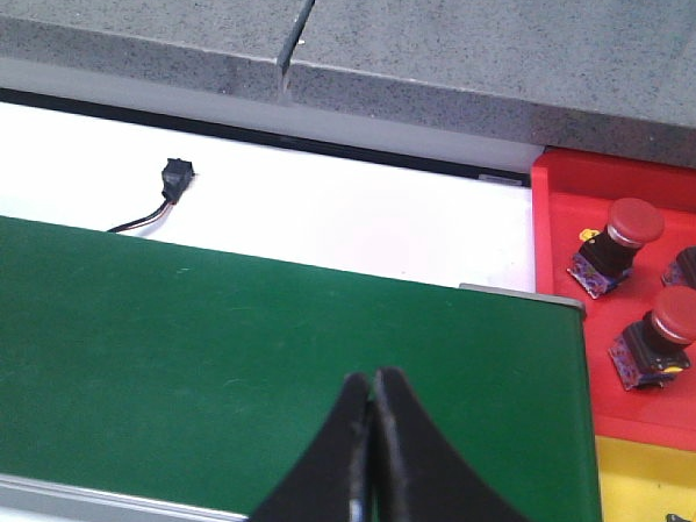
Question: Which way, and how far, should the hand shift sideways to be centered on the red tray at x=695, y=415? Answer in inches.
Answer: right: 8.4 in

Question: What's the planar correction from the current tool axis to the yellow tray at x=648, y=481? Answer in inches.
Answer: right: 6.7 in and down: 7.2 in

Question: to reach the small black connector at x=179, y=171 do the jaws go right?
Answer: no

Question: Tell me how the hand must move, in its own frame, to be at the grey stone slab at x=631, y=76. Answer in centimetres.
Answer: right: 20.6 cm, up: 4.6 cm and forward: 39.2 cm

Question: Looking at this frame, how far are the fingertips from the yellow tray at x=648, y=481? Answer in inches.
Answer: 12.3 in

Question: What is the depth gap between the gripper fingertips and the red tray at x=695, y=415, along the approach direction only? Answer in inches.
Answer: 9.0 in

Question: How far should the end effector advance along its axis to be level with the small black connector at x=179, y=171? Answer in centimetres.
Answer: 37.3 cm

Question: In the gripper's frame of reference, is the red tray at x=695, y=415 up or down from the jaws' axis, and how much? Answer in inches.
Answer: down: 6.4 in

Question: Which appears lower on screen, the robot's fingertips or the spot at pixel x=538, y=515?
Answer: the spot at pixel x=538, y=515

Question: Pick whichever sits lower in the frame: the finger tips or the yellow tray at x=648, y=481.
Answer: the yellow tray at x=648, y=481

